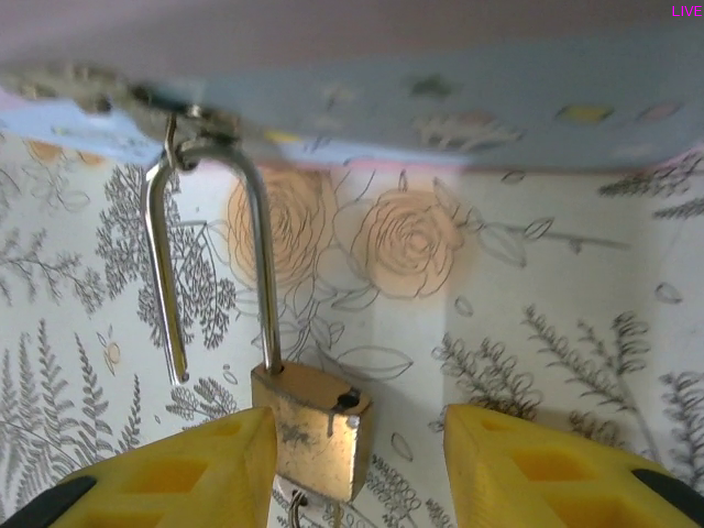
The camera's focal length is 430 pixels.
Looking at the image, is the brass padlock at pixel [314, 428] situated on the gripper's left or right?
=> left
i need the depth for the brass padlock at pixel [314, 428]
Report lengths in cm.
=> 9.4
